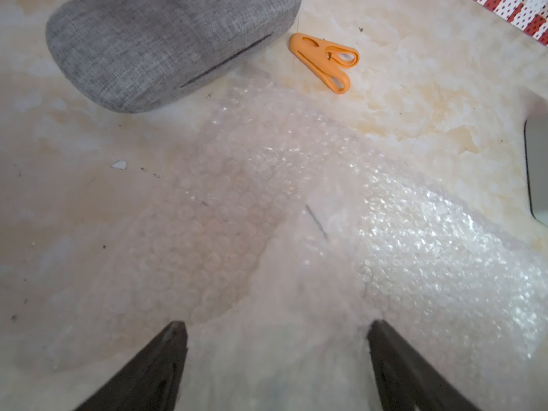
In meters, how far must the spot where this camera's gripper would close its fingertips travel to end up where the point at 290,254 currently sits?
0.058

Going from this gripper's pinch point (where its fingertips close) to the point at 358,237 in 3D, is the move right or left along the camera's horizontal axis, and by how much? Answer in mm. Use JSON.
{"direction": "right", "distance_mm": 61}

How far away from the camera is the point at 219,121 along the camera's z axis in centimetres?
15.5

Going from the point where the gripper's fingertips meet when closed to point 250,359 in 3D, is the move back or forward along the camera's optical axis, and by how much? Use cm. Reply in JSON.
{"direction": "forward", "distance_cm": 3.5}

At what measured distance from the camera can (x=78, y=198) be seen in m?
0.125

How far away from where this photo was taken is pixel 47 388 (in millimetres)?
107

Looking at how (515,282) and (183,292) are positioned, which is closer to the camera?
(183,292)

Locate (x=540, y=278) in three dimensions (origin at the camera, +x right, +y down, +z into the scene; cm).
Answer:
(24.7, 6.4, 21.4)

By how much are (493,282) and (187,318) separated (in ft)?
0.797

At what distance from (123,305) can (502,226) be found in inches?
12.10

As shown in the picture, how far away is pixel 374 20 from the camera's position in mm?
223

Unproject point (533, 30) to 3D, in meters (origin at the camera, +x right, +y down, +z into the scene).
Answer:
(0.358, -0.227, 0.315)

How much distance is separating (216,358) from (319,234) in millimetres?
92

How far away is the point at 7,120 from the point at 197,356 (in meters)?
0.156

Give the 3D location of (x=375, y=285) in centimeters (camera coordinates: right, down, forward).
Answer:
(7.2, 5.3, 16.3)

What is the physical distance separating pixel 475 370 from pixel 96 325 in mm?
255

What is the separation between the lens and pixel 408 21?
0.238 m

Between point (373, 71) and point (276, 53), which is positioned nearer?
point (276, 53)

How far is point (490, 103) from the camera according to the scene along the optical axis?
24.8 cm

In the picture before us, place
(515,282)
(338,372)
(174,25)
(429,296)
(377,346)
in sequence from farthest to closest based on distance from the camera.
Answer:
(515,282), (429,296), (338,372), (174,25), (377,346)

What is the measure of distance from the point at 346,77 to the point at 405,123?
0.222 ft

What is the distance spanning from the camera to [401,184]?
188 mm

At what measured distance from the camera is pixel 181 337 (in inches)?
3.65

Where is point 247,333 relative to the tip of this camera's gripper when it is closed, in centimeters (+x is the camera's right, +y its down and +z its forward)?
(-1.5, 1.9, 3.7)

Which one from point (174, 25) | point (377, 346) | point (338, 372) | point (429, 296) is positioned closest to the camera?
point (377, 346)

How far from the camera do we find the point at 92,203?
0.413 feet

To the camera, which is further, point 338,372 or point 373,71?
point 373,71
